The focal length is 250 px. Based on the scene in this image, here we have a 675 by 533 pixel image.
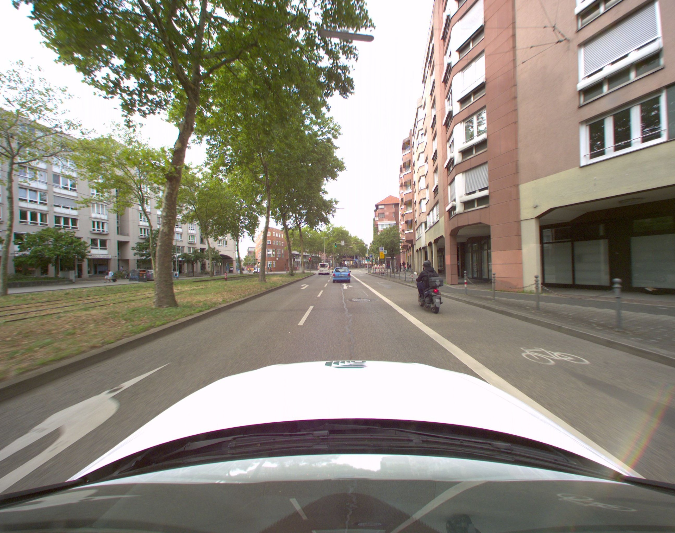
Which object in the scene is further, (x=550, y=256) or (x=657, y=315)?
(x=550, y=256)

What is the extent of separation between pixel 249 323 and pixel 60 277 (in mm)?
39696

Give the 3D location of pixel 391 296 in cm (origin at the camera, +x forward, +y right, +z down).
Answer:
(1201, 233, 146)

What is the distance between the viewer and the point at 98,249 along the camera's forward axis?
38.8m

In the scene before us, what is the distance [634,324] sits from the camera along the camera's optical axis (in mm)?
5439

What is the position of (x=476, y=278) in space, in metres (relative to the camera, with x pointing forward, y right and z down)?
(18.84, 10.01, 1.03)

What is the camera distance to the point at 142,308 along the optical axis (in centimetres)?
806

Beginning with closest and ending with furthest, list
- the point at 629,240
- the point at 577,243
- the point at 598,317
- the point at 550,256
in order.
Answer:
1. the point at 598,317
2. the point at 629,240
3. the point at 577,243
4. the point at 550,256

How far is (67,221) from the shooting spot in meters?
38.8

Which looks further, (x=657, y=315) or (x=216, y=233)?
(x=216, y=233)

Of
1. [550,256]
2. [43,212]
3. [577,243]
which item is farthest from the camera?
[43,212]

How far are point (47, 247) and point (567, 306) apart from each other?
4390 centimetres

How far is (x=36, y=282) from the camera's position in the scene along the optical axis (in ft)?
90.4

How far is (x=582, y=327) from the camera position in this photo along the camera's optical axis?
17.8 feet

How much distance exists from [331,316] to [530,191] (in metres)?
9.91

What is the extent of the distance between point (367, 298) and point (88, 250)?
154ft

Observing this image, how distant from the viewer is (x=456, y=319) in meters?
6.87

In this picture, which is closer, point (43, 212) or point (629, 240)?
point (629, 240)

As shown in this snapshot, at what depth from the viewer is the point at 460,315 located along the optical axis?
7511mm

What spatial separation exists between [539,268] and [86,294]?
25036 millimetres

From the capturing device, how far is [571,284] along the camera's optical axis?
1164 cm

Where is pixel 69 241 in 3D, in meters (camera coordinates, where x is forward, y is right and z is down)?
(29.25, -31.63, -2.67)

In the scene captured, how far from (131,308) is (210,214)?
3088 cm
